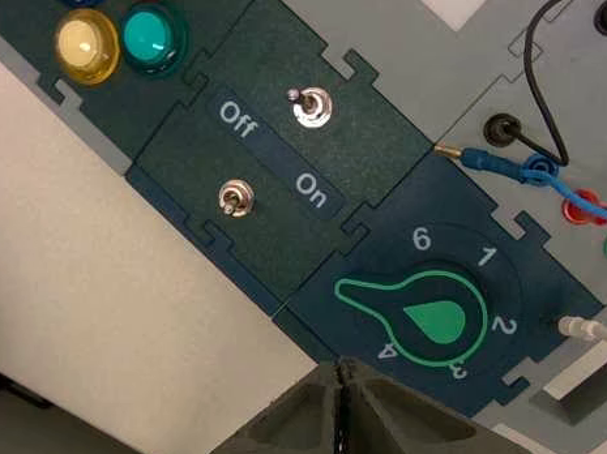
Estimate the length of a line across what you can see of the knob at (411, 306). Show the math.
Actual size ~ 3.9 cm
Endpoints: (409, 276), (417, 363)
Size in the image = sqrt((417 - 409)**2 + (363 - 276)**2) = 87 px
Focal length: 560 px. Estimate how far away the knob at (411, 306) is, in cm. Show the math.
Distance = focal length * actual size / size in the image = 560 * 3.9 / 87 = 25.1 cm
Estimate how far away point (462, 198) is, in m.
0.24
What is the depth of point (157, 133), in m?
0.27
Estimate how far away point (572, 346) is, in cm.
24.6
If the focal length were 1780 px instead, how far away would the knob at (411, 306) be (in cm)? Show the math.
Distance = focal length * actual size / size in the image = 1780 * 3.9 / 87 = 79.8 cm
